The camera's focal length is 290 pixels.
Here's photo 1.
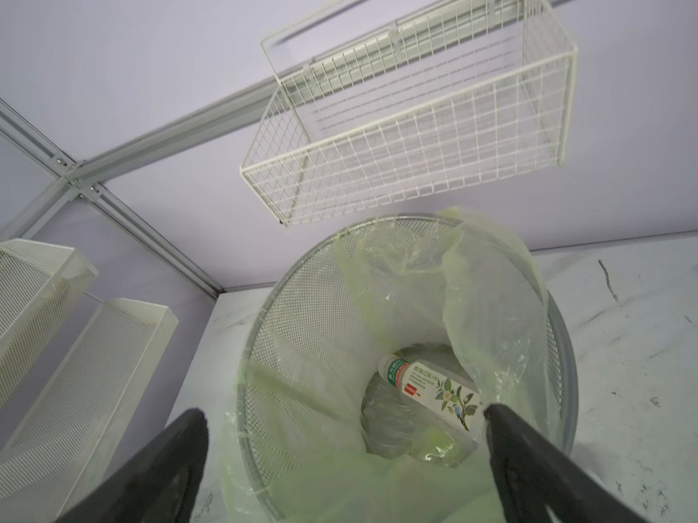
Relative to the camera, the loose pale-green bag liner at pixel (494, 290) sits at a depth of 9 inches.
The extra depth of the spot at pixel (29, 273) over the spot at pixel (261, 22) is 5 inches.
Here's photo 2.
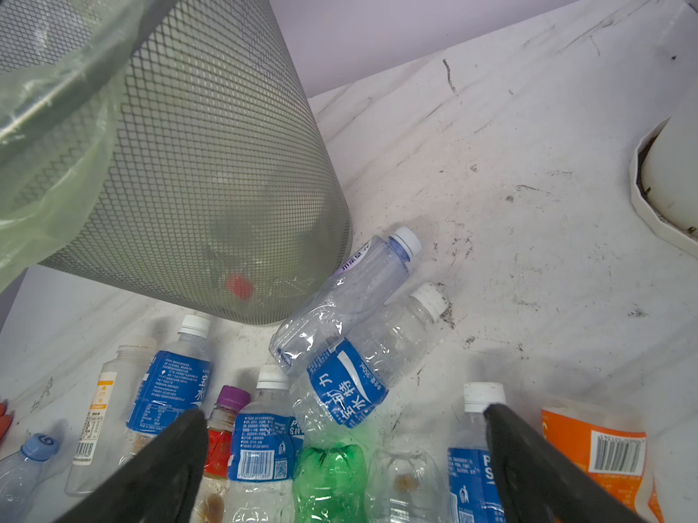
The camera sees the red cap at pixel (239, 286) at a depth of 10 inches.
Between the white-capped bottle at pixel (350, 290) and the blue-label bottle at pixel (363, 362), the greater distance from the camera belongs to the white-capped bottle.
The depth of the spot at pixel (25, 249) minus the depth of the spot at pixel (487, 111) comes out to -10 inches.
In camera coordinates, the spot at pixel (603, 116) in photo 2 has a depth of 13 inches.
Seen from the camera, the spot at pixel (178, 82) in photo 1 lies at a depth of 15 inches.
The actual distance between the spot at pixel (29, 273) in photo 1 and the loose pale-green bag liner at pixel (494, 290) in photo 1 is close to 25 inches.
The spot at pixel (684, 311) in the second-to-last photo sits 16 inches from the camera.
